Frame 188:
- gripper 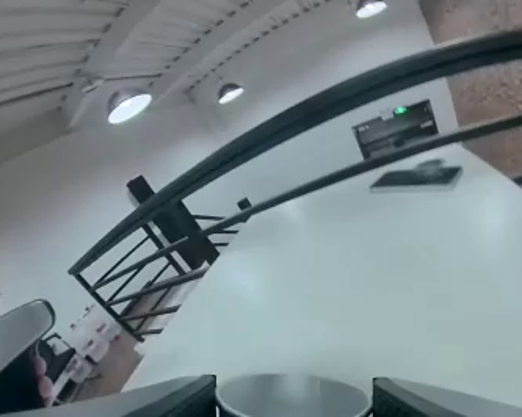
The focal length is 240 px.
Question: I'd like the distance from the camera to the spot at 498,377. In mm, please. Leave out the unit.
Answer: 82

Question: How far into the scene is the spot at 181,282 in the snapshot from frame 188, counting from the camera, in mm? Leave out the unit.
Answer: 1194

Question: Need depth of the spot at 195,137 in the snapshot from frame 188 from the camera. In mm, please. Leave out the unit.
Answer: 5853

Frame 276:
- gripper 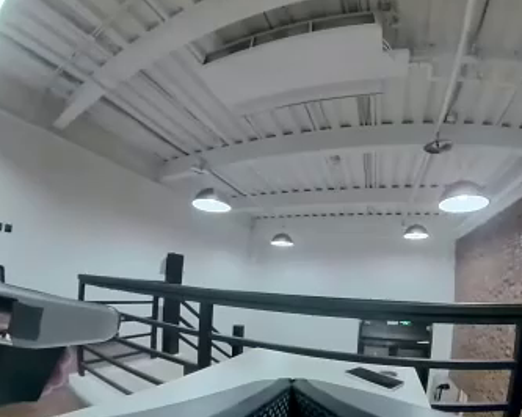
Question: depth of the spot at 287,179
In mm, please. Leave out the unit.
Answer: 4715

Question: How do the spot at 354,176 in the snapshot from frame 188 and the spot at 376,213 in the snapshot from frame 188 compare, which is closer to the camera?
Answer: spot at 376,213 in the snapshot from frame 188

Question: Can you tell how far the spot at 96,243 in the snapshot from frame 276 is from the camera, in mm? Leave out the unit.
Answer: 3233

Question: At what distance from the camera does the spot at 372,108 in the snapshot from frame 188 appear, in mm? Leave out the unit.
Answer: 5207

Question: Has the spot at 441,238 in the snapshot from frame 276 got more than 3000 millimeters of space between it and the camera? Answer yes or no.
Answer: yes

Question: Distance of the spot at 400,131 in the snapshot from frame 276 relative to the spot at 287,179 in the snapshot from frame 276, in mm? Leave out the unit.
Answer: 2449

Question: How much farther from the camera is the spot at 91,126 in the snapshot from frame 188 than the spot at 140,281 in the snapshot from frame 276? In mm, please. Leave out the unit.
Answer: 2288

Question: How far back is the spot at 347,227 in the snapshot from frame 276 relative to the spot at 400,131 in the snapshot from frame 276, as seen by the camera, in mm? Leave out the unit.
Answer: 3135

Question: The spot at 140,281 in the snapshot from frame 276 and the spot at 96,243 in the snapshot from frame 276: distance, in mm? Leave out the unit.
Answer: 2519

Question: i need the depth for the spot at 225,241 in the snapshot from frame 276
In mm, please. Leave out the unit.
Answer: 5935

